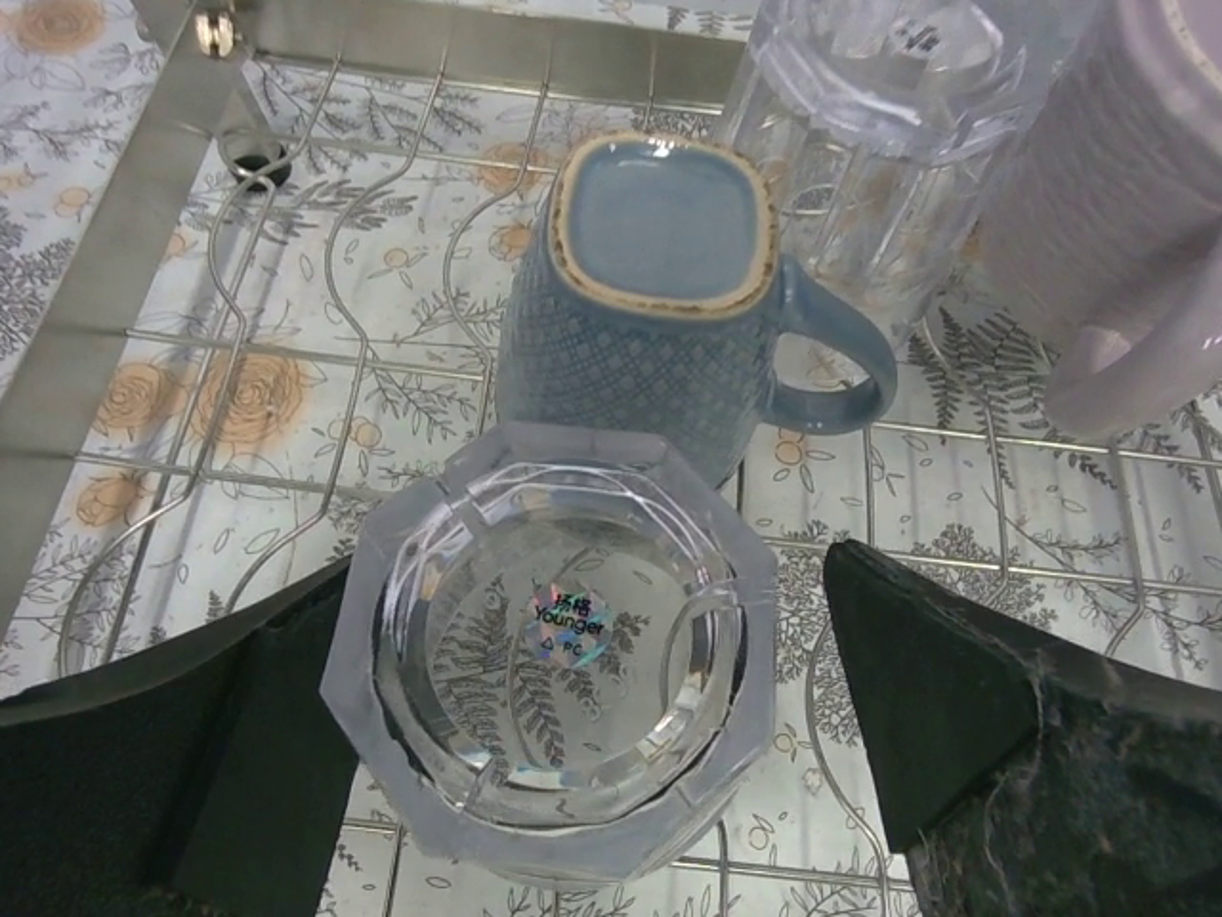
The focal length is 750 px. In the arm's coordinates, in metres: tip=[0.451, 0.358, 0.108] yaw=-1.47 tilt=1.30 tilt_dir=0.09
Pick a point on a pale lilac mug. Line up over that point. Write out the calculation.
Pale lilac mug: at (1127, 230)
Spot straight below the gripper: (614, 560)
Error right in the picture ≈ 0.127 m
Error up in the picture ≈ 0.086 m
Picture right, in the arm's axes = (cos(yaw), sin(yaw)) = (cos(-1.47), sin(-1.47)) = (0.101, -0.995)
Picture up, in the arm's axes = (-sin(yaw), cos(yaw)) = (0.995, 0.101)
Move = error right × picture right + error up × picture up = 0.127 × (0.101, -0.995) + 0.086 × (0.995, 0.101) = (0.098, -0.118) m
New position = tip + move = (0.451, 0.358) + (0.098, -0.118) = (0.549, 0.240) m
Distance to move = √(0.098² + (-0.118)²) = 0.153 m
Lined up to begin with (within 0.02 m)? 0.153 ≥ 0.02, so no
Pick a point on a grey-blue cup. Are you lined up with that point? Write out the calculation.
Grey-blue cup: at (650, 308)
Spot straight below the gripper: (614, 560)
Error right in the picture ≈ 0.005 m
Error up in the picture ≈ 0.033 m
Picture right, in the arm's axes = (cos(yaw), sin(yaw)) = (cos(-1.47), sin(-1.47)) = (0.101, -0.995)
Picture up, in the arm's axes = (-sin(yaw), cos(yaw)) = (0.995, 0.101)
Move = error right × picture right + error up × picture up = 0.005 × (0.101, -0.995) + 0.033 × (0.995, 0.101) = (0.033, -0.002) m
New position = tip + move = (0.451, 0.358) + (0.033, -0.002) = (0.484, 0.356) m
Distance to move = √(0.033² + (-0.002)²) = 0.033 m
Lined up (within 0.02 m)? 0.033 ≥ 0.02, so no
